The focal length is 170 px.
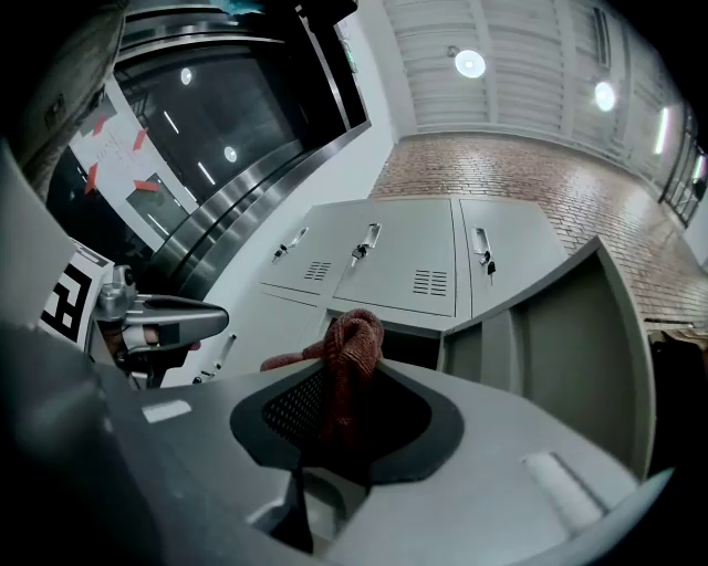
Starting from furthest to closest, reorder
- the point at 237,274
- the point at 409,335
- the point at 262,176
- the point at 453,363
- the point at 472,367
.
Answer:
the point at 262,176
the point at 237,274
the point at 409,335
the point at 453,363
the point at 472,367

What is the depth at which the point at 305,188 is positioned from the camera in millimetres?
765

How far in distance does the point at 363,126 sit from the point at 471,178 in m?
1.149

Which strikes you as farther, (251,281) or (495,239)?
(251,281)

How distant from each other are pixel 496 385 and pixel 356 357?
0.153 m

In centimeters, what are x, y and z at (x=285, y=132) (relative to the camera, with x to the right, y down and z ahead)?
(-42.2, -91.2, 79.2)

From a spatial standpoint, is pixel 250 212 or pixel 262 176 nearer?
pixel 250 212

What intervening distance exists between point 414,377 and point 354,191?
4.648 ft

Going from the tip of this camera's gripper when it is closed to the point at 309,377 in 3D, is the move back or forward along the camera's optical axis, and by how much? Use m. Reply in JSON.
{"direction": "back", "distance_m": 0.025}

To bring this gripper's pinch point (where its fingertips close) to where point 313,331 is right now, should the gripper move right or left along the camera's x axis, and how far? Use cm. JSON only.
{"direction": "left", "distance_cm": 8.3}

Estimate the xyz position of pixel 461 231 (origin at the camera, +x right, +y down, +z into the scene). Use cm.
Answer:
(28.5, -12.6, 38.9)

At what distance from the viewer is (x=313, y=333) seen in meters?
0.351

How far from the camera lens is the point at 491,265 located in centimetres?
28.0

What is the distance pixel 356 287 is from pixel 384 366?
0.296m

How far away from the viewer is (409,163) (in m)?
1.821

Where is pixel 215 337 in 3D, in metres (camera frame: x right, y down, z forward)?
(-0.420, 0.178, 0.403)

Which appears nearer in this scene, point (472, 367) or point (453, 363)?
point (472, 367)

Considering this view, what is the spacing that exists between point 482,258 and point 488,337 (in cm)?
24.4

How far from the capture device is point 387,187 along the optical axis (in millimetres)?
1573

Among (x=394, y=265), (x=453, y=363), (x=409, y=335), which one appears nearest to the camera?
(x=453, y=363)

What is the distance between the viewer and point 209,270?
395 millimetres

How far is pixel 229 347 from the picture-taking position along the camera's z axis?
1.259 ft

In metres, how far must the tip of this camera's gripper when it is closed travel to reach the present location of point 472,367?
0.188

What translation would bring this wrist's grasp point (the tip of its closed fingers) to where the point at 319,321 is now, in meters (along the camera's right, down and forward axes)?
(-0.072, 0.042, 0.259)

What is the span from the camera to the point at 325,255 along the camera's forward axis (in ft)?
1.622

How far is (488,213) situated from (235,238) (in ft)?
2.558

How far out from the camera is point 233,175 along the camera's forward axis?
0.598 m
